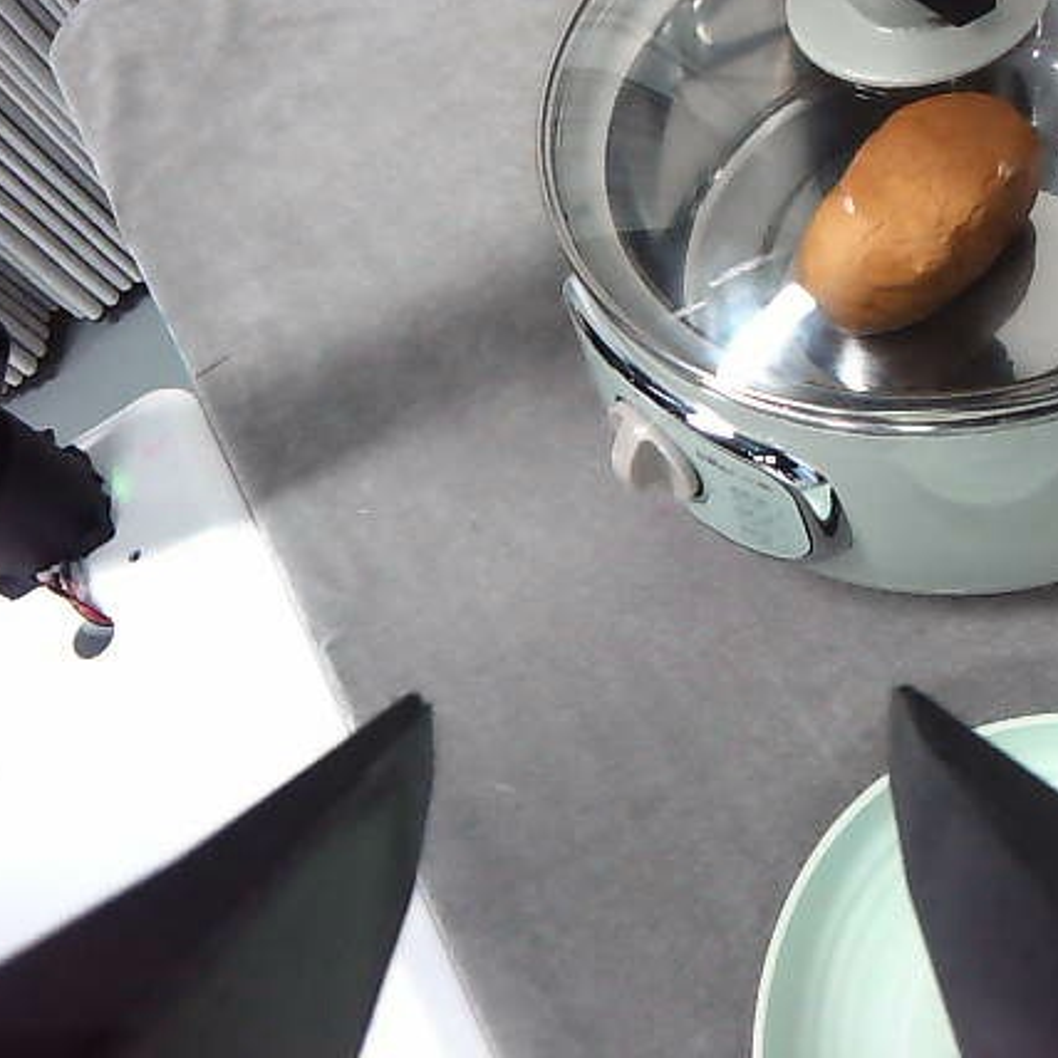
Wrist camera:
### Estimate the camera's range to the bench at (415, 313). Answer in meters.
In camera coordinates, the bench at (415, 313) has a depth of 0.517 m.

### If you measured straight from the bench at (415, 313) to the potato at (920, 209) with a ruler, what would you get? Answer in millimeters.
As the crow flies, the bench at (415, 313) to the potato at (920, 209) is 255 mm.

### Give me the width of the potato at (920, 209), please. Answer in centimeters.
The potato at (920, 209) is approximately 5.9 cm in width.

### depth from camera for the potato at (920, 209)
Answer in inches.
From the lens, the potato at (920, 209) is about 13.9 in away.

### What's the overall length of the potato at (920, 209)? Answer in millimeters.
The overall length of the potato at (920, 209) works out to 88 mm.

